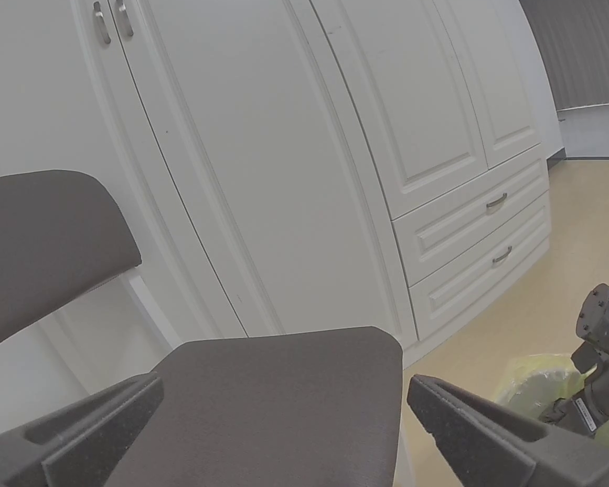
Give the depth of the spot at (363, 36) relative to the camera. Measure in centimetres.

It's about 52.5 cm away.

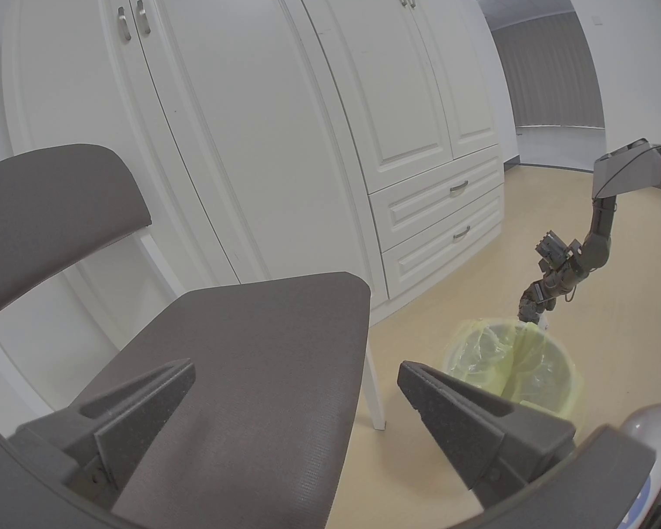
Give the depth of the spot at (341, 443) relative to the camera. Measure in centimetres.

It's about 13.0 cm away.

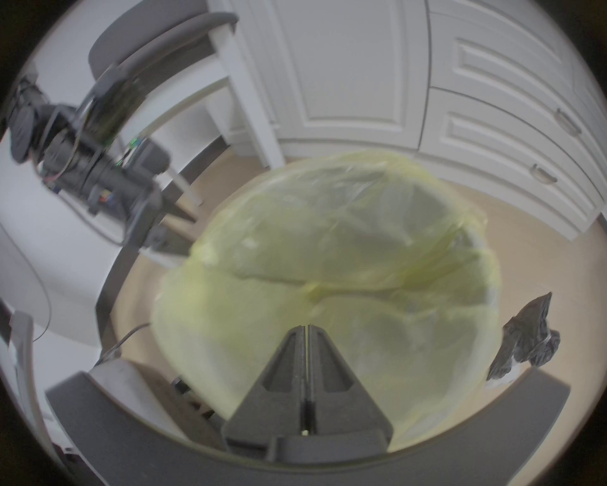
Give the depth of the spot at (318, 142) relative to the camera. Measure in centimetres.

It's about 51.8 cm away.

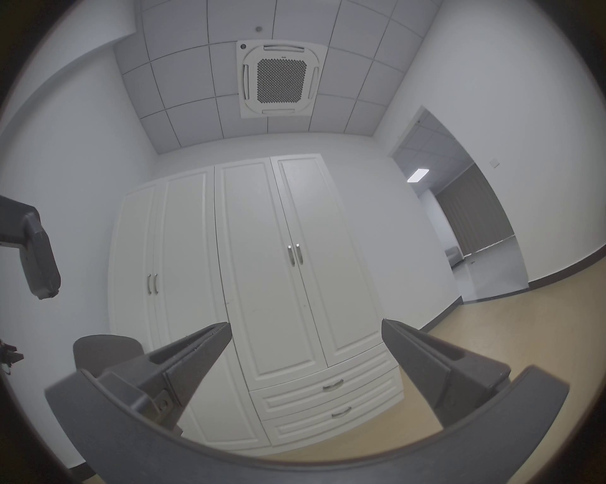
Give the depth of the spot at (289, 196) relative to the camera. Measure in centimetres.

It's about 98.7 cm away.

